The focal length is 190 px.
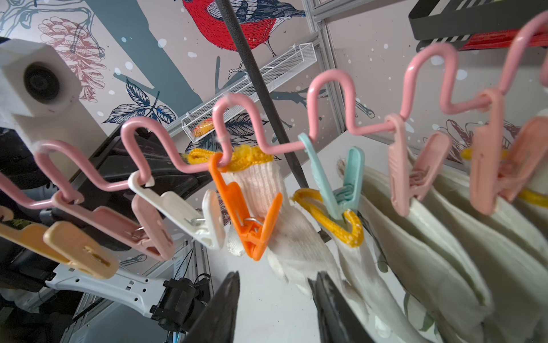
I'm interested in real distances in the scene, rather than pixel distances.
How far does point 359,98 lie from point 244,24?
0.465 m

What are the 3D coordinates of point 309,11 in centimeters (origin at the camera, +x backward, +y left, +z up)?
(-63.4, -11.5, 48.7)

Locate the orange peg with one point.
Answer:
(252, 219)

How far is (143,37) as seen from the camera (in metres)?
0.506

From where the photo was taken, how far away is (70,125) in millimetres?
135

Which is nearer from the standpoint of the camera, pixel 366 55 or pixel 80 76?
pixel 80 76

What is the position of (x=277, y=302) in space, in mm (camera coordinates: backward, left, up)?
(-461, -6, -297)

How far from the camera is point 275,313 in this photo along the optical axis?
445 mm

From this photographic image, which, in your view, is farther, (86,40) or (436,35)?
(86,40)

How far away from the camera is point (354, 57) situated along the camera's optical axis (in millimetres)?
644

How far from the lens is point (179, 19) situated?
1.719 ft

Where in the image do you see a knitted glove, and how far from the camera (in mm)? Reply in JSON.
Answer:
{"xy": [267, 183], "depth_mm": 117}

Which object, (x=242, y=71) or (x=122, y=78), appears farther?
(x=242, y=71)

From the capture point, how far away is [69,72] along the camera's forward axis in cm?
12.1

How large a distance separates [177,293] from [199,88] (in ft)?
1.728

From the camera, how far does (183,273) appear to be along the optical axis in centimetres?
65.4

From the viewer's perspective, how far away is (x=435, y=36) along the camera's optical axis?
289 mm

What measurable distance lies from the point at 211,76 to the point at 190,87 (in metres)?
0.071

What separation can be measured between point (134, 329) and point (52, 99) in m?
0.743
